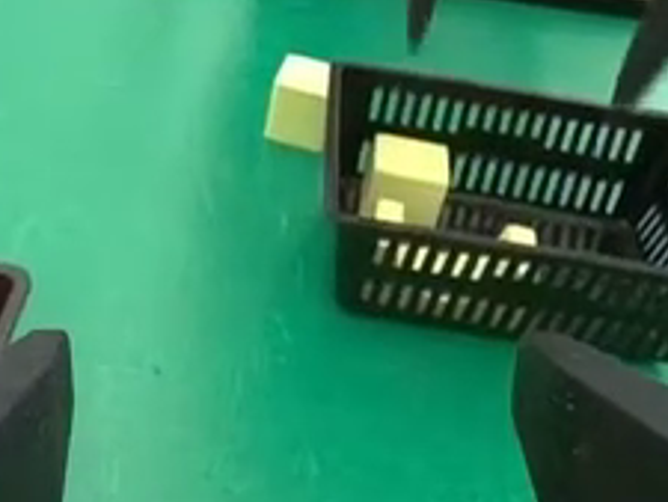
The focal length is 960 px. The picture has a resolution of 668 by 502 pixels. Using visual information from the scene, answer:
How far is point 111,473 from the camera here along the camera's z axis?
0.302 metres

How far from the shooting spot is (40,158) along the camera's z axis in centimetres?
41.3

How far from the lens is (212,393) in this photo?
33.6 cm

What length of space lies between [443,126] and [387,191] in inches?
1.90

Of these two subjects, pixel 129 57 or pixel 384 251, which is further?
pixel 129 57

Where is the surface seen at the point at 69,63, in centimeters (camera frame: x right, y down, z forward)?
(-13.6, -9.6, 47.8)

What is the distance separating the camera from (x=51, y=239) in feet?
1.234

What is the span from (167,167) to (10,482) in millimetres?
353

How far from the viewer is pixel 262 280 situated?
1.259 feet

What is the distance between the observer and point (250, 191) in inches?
16.79

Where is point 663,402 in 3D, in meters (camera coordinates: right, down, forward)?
(0.029, 0.013, 0.090)

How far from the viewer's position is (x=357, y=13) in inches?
22.90

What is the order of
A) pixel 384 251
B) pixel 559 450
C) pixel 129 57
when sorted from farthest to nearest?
1. pixel 129 57
2. pixel 384 251
3. pixel 559 450

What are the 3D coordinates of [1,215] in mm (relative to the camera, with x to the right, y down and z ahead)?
(-137, -15, 381)

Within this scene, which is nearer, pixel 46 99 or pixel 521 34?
pixel 46 99

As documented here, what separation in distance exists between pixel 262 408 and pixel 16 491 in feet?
0.827

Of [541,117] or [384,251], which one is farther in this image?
[541,117]

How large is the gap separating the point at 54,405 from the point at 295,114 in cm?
36.3

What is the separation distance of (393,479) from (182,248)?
0.129 meters

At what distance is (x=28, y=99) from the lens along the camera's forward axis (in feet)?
1.469

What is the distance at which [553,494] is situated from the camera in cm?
10.0

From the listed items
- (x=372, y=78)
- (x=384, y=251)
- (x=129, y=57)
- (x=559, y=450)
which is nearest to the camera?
(x=559, y=450)

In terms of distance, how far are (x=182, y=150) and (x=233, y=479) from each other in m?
0.180
